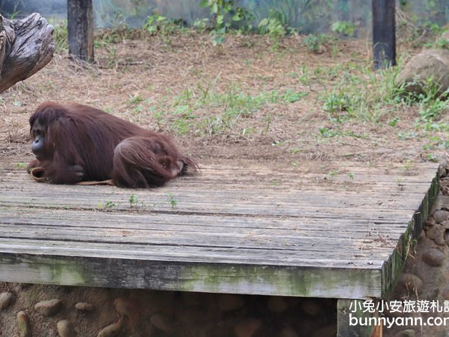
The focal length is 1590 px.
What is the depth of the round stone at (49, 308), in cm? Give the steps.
Endpoints: (34, 308), (62, 304)
Actual size ≈ 14.3 cm
Apparent size = √((62 − 34)² + (308 − 304)²) = 28 px
Depth = focal length × actual size ÷ apparent size = 1590 × 14.3 ÷ 28 = 812.0 cm
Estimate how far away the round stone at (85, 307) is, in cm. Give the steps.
Endpoints: (74, 306), (93, 307)
Actual size ≈ 9.5 cm
Apparent size = √((93 − 74)² + (307 − 306)²) = 19 px
Depth = focal length × actual size ÷ apparent size = 1590 × 9.5 ÷ 19 = 795.0 cm
